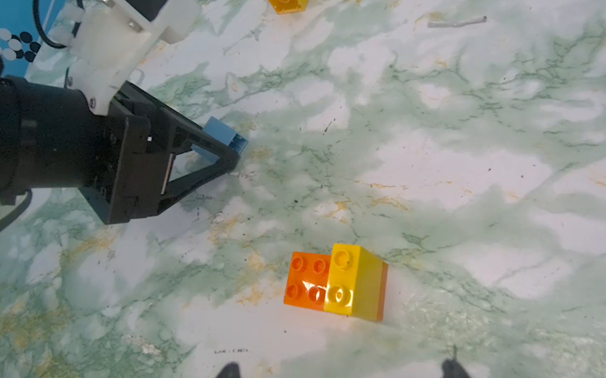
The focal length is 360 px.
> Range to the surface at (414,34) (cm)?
26.7
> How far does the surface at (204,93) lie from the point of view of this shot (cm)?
36.0
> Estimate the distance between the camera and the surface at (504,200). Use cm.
19.9
